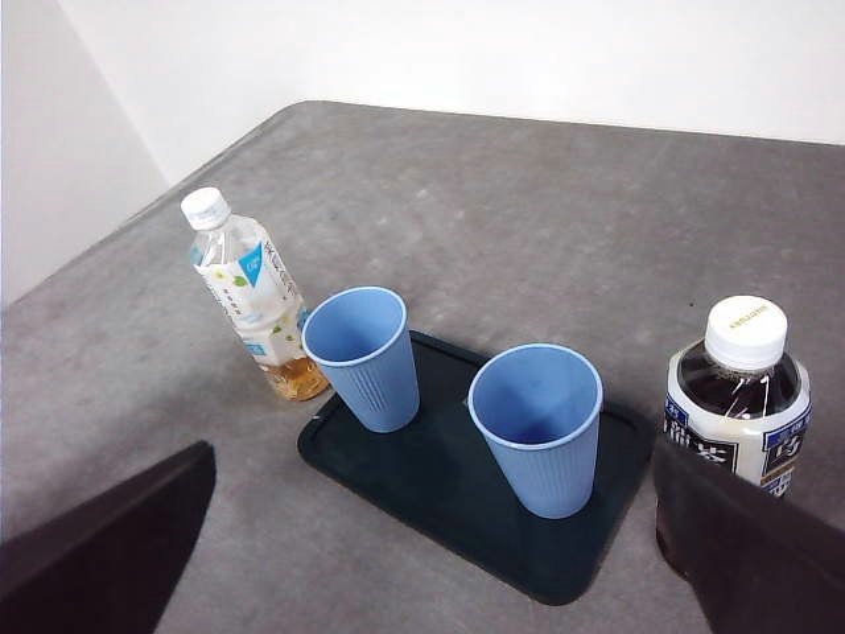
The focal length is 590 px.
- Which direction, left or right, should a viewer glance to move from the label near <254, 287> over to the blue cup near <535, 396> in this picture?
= right
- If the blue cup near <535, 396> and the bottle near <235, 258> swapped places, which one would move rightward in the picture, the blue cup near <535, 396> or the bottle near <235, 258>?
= the bottle
